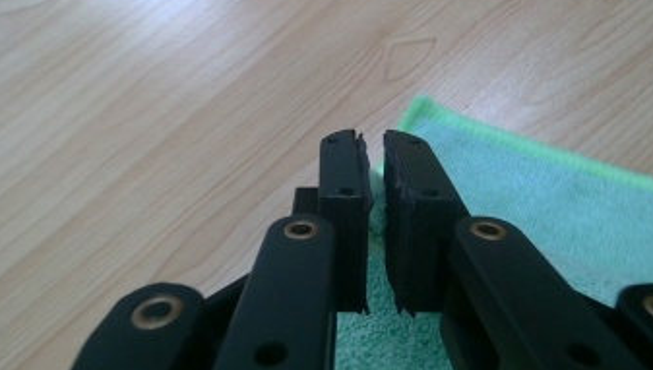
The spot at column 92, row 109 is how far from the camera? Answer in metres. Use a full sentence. The z-distance from the camera to the spot at column 92, row 109 is 0.195 m.
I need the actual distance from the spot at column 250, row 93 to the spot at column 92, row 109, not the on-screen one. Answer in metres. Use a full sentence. The spot at column 250, row 93 and the spot at column 92, row 109 are 0.075 m apart.
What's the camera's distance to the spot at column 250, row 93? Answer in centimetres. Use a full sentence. Measured from the camera, the spot at column 250, row 93 is 18.6 cm away.
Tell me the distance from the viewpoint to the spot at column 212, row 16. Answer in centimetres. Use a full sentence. The spot at column 212, row 16 appears at a camera distance of 20.8 cm.
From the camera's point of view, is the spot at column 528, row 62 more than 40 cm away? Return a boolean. False
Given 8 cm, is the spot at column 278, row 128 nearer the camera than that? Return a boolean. False
